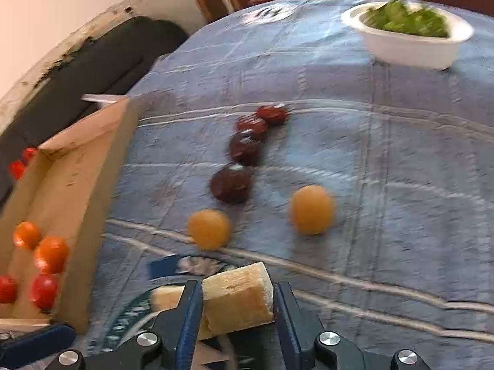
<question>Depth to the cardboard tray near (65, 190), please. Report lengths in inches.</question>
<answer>Approximately 11.7in.</answer>
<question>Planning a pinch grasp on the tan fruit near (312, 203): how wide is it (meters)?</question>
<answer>It measures about 0.024m.</answer>
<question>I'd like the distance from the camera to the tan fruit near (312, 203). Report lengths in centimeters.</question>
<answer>Roughly 14.2cm from the viewpoint.</answer>
